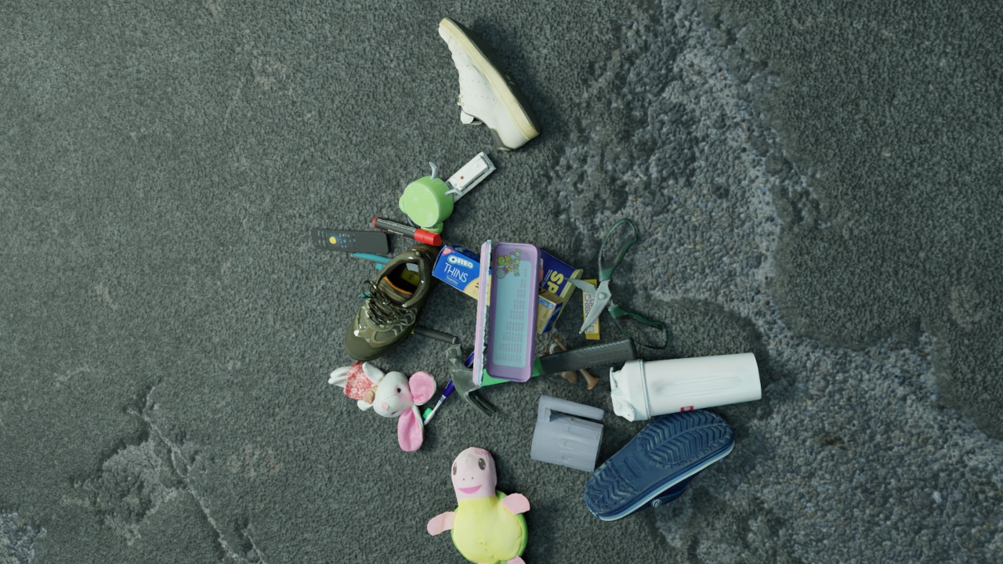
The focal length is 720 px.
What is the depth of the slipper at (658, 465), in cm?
112.9
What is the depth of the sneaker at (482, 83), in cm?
117.9
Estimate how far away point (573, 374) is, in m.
1.16
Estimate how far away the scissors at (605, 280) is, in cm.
114.4
